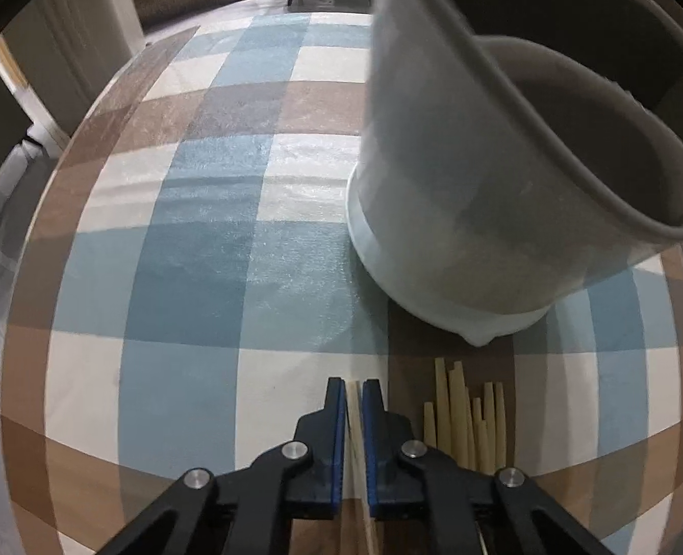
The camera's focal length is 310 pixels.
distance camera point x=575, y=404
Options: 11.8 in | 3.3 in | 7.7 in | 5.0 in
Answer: 5.0 in
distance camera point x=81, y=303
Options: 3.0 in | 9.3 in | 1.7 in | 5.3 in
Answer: 5.3 in
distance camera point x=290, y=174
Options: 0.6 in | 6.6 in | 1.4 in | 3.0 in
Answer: 6.6 in
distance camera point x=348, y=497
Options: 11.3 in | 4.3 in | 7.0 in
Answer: 4.3 in
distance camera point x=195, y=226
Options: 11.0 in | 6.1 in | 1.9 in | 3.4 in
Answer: 6.1 in
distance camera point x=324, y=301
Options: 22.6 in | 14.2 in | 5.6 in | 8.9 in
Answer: 5.6 in
